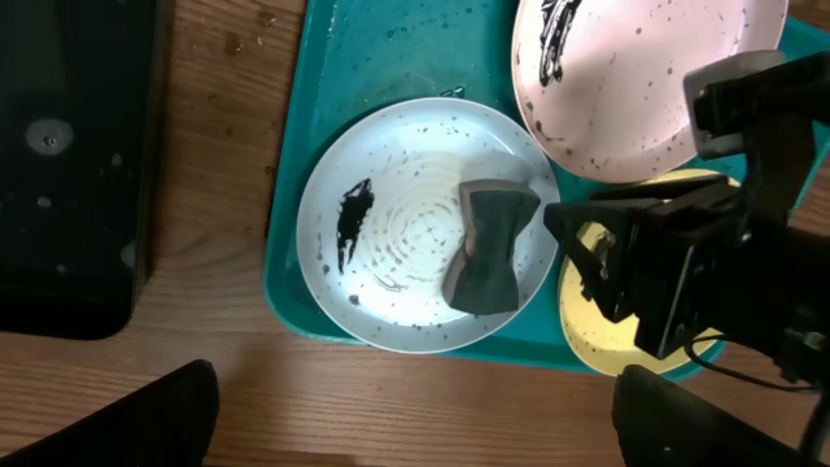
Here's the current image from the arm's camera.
What forward advance puts the fingertips level with the yellow-green plate at column 585, row 318? The approach-axis offset between the TCP and the yellow-green plate at column 585, row 318 is 22.3 cm.
how far is the yellow-green plate at column 585, row 318 off the gripper centerline, left or right? Laterally, the yellow-green plate at column 585, row 318 lies away from the gripper tips by 14.5 cm to the right.
